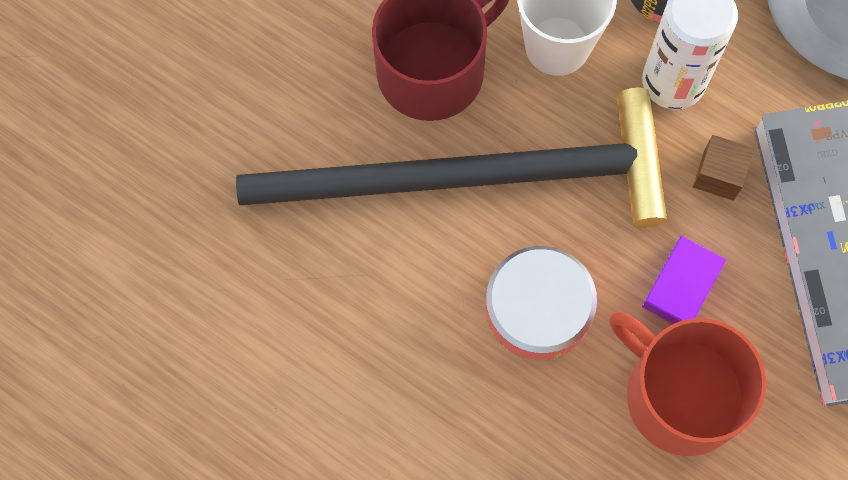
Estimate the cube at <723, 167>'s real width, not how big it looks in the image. 37 mm.
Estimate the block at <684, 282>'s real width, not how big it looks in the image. 39 mm.
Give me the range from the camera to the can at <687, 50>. 1026 mm.
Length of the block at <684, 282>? 65 mm.
